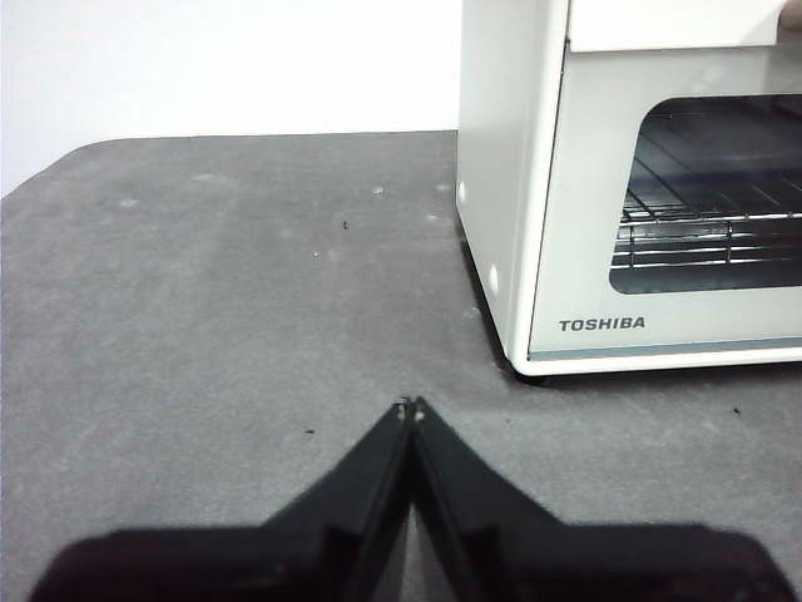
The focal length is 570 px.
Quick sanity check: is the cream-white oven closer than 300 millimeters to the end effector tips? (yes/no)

Yes

